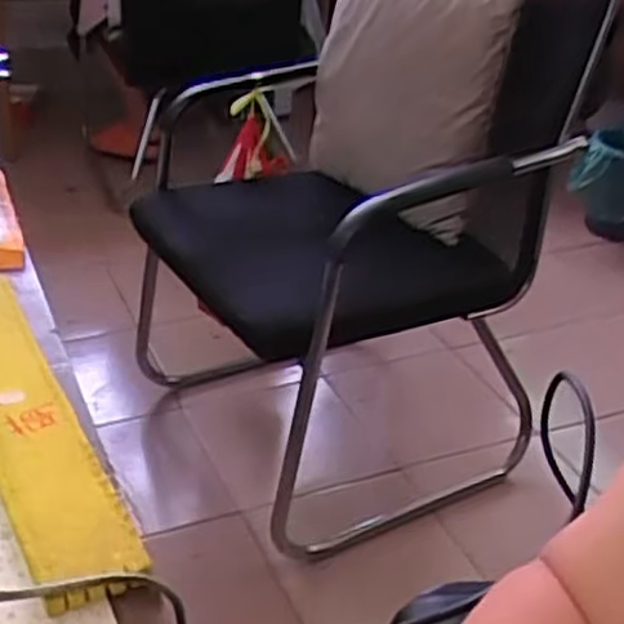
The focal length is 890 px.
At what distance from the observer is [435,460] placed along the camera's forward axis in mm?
1621

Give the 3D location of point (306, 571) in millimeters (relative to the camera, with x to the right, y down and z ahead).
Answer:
(-9, 406, 1380)

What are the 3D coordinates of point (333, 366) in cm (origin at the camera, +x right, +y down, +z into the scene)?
(4.1, 10.8, 175.5)

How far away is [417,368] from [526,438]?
0.298 metres

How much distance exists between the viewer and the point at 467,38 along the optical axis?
1295 mm

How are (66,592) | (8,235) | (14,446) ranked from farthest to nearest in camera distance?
1. (8,235)
2. (14,446)
3. (66,592)

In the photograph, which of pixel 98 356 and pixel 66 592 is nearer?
pixel 66 592

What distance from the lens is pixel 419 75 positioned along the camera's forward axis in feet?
4.606

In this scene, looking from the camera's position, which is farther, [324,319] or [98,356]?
[98,356]

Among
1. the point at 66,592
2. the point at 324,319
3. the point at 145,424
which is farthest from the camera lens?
the point at 145,424

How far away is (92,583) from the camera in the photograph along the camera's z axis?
0.469 meters

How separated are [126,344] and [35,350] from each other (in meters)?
1.165

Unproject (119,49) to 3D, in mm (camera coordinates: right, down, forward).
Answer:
(-449, -611, 2066)

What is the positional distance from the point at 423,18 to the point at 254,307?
1.699ft

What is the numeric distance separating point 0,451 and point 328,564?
3.058 ft

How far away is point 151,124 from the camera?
7.288 ft

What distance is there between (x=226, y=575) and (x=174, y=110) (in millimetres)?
733

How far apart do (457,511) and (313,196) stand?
0.589m

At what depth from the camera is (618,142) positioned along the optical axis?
89.35 inches

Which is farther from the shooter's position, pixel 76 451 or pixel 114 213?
pixel 114 213

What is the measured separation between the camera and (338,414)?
1729 mm

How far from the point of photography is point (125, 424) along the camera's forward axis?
1.666 metres

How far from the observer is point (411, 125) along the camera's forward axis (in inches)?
56.61
